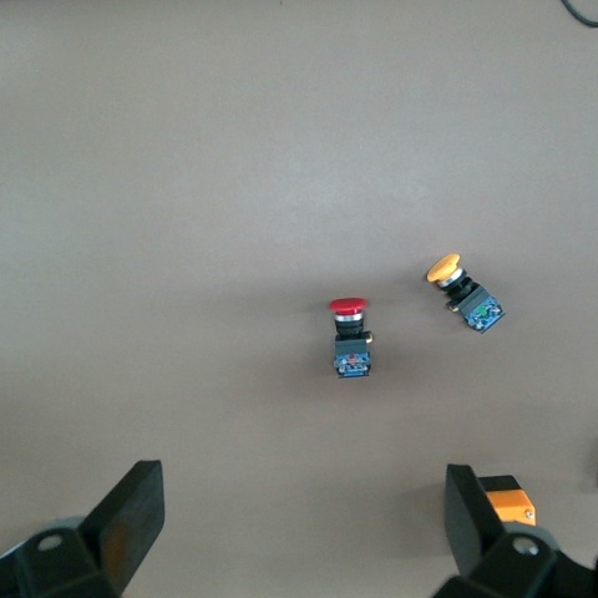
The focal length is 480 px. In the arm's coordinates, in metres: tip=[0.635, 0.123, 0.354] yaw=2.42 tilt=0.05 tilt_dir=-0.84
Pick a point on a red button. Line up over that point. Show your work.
Red button: at (346, 305)
Spot straight below the gripper: (344, 324)
Offset right in the image ≈ 0.003 m
Offset up in the image ≈ 0.018 m
Image right, in the arm's axes = (cos(yaw), sin(yaw)) = (cos(2.42), sin(2.42)) = (-0.751, 0.661)
Image up, in the arm's axes = (-sin(yaw), cos(yaw)) = (-0.661, -0.751)
Move = offset right × image right + offset up × image up = 0.003 × (-0.751, 0.661) + 0.018 × (-0.661, -0.751) = (-0.014, -0.012) m
Target = tip + move = (0.635, 0.123) + (-0.014, -0.012) = (0.621, 0.111) m
Length of the move = √((-0.014)² + (-0.012)²) = 0.018 m
Lined up to begin with (within 0.02 m)? 0.018 < 0.02, so yes
